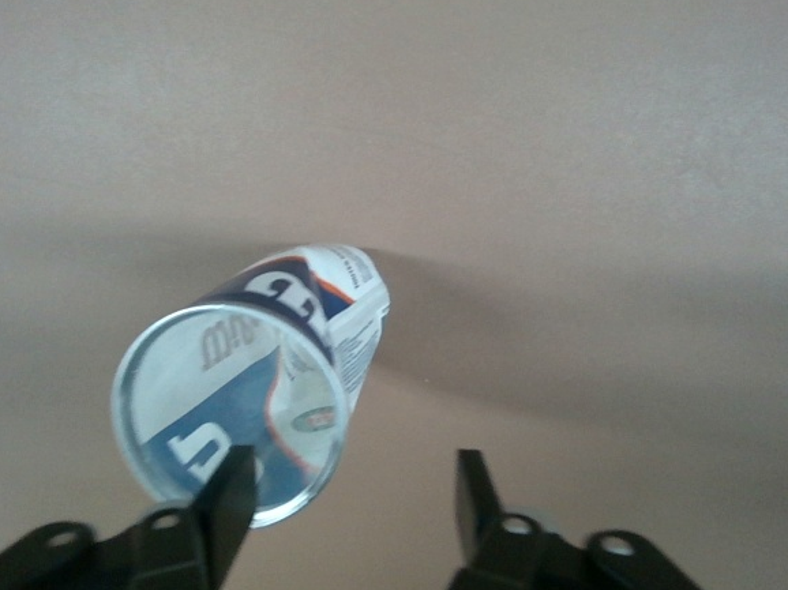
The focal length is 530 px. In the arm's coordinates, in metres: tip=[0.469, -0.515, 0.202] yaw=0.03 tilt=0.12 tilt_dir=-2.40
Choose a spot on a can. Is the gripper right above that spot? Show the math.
Can: at (262, 383)
Going straight down, the gripper lands at: (399, 334)
Gap right in the image ≈ -0.041 m
Gap up in the image ≈ 0.021 m (measured in the arm's xy plane; from this camera angle, the point appears below the landing spot)
Image right, in the arm's axes = (cos(yaw), sin(yaw)) = (cos(0.03), sin(0.03)) = (1.000, 0.030)
Image up, in the arm's axes = (-sin(yaw), cos(yaw)) = (-0.030, 1.000)
Move = gap right × image right + gap up × image up = -0.041 × (1.000, 0.030) + 0.021 × (-0.030, 1.000) = (-0.042, 0.020) m
New position = tip + move = (0.469, -0.515) + (-0.042, 0.020) = (0.427, -0.495) m
Length of the move = √((-0.042)² + 0.020²) = 0.047 m
Lined up (within 0.02 m)? 0.047 ≥ 0.02, so no
